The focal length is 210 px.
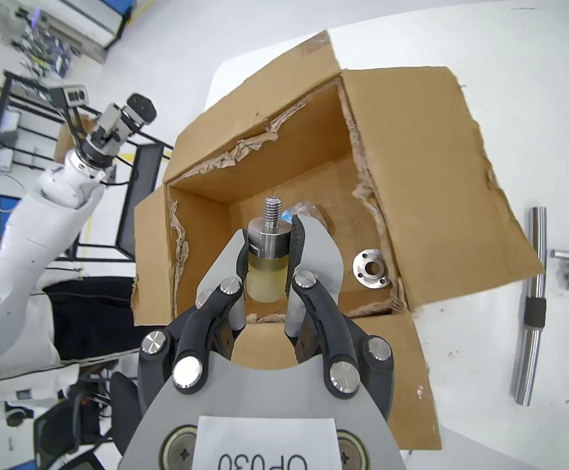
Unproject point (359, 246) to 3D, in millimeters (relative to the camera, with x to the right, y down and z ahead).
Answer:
(142, 27, 337)

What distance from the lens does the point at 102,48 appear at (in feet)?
10.428

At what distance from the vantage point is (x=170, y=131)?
1975 millimetres

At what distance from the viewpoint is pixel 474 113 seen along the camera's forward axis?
263 mm

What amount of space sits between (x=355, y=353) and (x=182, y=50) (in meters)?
2.862

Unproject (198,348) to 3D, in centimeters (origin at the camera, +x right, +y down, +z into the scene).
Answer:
(-2.2, 3.6, 6.5)

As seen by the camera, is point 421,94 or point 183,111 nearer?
point 421,94

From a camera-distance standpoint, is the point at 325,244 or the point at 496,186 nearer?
the point at 325,244

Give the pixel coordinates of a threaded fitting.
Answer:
(266,271)

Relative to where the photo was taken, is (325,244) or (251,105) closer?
(325,244)

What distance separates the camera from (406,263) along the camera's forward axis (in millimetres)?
172

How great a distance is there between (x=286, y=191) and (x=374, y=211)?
24.3 centimetres

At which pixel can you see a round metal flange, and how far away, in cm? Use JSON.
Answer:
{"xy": [372, 269], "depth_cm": 31.9}

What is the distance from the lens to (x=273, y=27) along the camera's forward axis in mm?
1407

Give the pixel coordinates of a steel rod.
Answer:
(532, 302)

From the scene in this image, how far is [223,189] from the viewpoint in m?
0.414

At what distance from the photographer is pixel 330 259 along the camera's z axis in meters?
0.092

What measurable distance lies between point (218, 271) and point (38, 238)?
20.56 inches

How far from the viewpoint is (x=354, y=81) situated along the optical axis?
0.211 meters

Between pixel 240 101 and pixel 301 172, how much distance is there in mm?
157
